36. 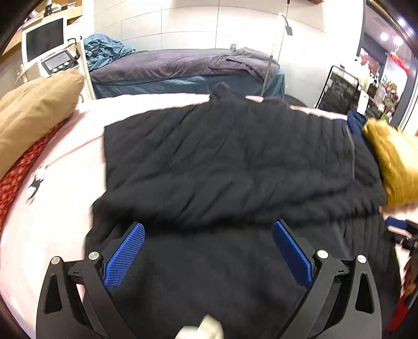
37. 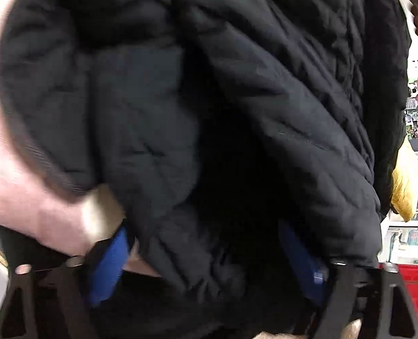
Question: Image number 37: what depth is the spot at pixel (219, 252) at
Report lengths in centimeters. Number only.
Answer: 10.4

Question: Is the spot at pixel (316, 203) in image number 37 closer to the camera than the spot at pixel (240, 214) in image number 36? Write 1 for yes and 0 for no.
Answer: 1

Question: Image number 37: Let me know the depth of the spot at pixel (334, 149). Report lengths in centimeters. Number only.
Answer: 7.4

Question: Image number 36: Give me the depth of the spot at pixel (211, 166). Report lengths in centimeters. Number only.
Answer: 18.9

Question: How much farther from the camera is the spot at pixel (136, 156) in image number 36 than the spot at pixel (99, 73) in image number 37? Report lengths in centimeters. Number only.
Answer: 11.8

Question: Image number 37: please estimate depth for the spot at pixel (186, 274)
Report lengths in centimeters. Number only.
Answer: 10.0

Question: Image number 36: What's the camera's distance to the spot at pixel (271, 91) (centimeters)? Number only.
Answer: 84.0

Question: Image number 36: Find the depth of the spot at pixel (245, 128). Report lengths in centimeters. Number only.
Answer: 21.4

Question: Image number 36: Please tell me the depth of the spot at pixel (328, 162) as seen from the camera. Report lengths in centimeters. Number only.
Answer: 19.3

